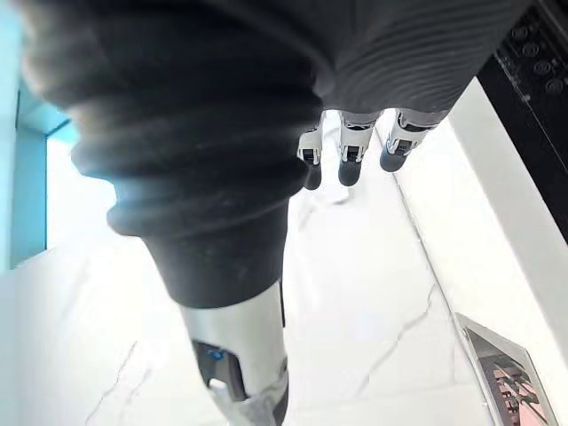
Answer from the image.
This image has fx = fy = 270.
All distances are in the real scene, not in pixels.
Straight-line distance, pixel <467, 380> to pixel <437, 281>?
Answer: 16.2 centimetres
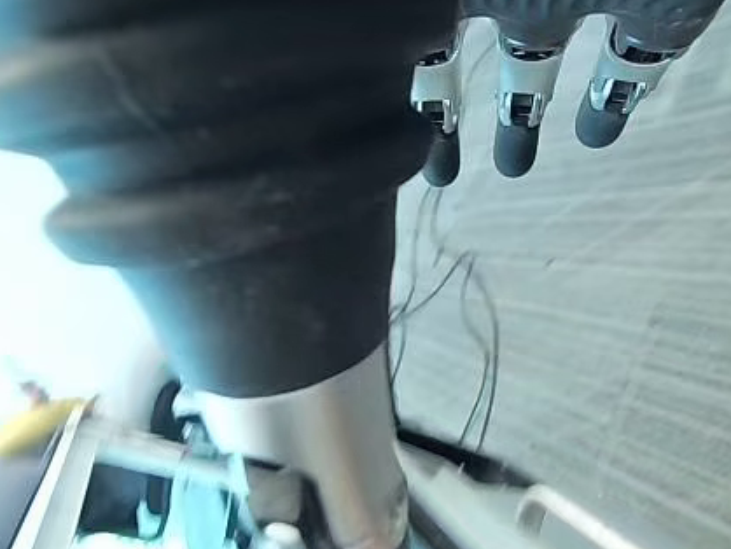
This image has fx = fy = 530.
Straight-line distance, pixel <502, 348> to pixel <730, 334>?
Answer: 47.1 centimetres
